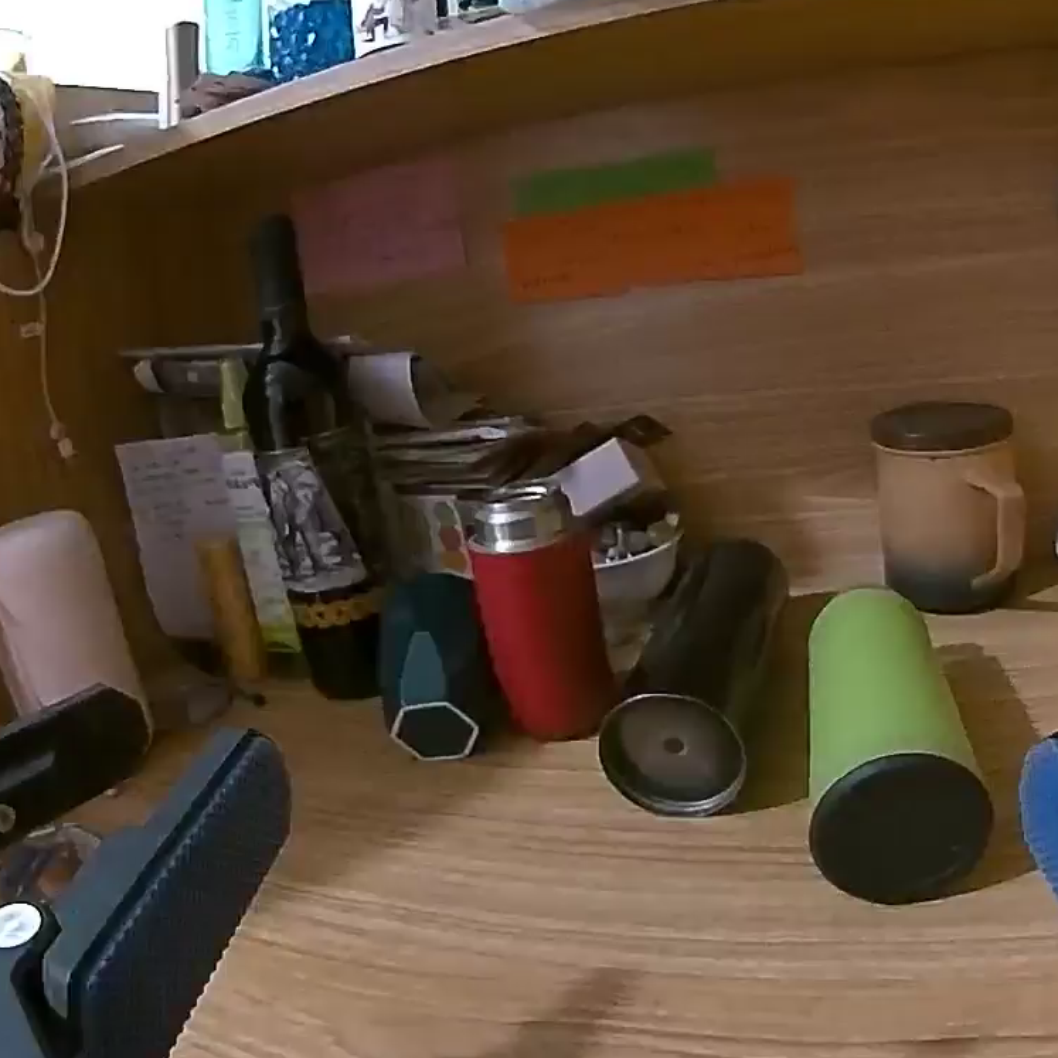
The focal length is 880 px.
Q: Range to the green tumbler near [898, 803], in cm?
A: 28 centimetres
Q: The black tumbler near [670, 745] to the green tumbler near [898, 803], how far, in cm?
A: 12 centimetres
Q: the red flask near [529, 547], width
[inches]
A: 2 inches
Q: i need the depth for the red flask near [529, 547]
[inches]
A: 16 inches
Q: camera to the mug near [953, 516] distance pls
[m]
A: 0.49 metres
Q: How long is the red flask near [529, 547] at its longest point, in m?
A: 0.13 metres
